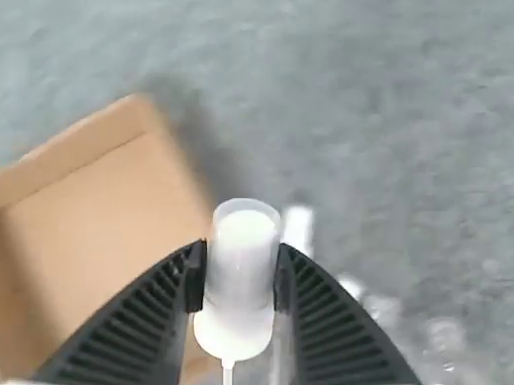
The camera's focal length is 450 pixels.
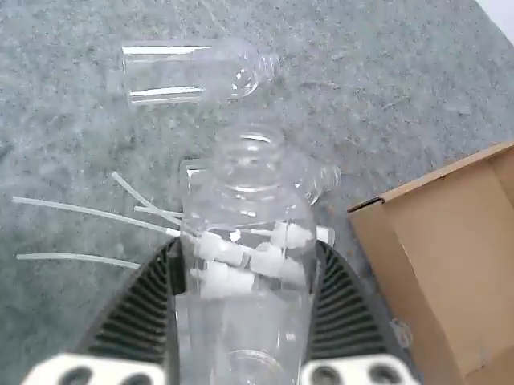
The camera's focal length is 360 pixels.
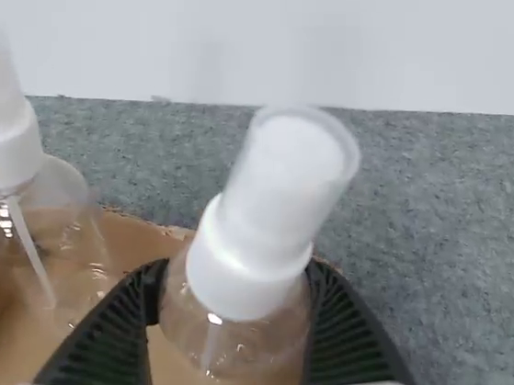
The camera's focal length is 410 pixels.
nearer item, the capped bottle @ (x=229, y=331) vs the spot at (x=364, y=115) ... The capped bottle @ (x=229, y=331).
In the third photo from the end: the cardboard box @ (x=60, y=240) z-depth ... 0.31 m.
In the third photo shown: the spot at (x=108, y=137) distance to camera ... 0.35 m.
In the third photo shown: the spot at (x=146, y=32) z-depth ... 0.32 m.
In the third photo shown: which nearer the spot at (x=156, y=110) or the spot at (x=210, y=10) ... The spot at (x=210, y=10).
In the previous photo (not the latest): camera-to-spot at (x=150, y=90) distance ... 0.28 m.
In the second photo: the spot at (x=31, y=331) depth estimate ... 0.22 m.
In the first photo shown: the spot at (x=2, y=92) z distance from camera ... 0.33 m.
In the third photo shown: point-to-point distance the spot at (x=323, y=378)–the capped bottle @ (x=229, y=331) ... 0.03 m.
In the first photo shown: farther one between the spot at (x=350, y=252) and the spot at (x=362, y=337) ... The spot at (x=350, y=252).
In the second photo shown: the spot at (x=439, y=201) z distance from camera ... 0.32 m.
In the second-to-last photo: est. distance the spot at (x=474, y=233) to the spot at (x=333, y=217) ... 0.14 m.
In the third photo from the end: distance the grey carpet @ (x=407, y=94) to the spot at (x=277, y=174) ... 0.09 m.
